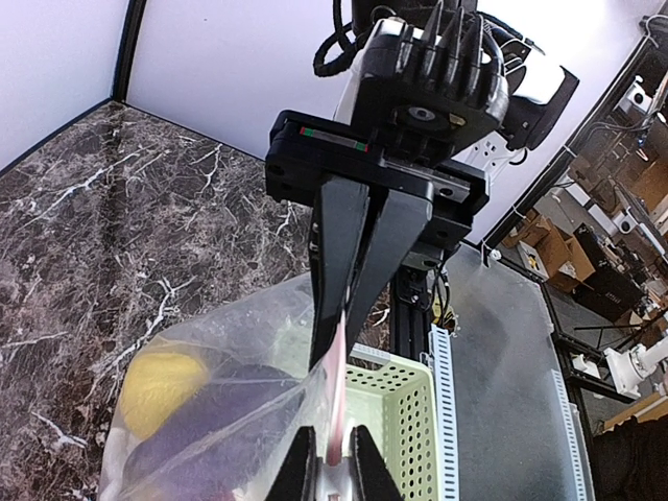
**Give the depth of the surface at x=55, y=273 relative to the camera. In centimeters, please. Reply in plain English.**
In this image, the depth of the surface at x=55, y=273 is roughly 37.3 cm.

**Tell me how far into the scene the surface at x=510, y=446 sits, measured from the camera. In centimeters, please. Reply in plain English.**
The camera sees the surface at x=510, y=446 at a depth of 49.4 cm.

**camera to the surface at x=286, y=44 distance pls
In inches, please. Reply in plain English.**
The range from the camera to the surface at x=286, y=44 is 25.1 in.

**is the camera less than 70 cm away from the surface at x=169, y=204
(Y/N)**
Y.

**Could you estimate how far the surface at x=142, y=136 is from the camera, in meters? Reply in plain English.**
The distance between the lens and the surface at x=142, y=136 is 0.630 m.

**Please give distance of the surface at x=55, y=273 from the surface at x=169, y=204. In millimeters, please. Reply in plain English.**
The distance from the surface at x=55, y=273 to the surface at x=169, y=204 is 224 mm.

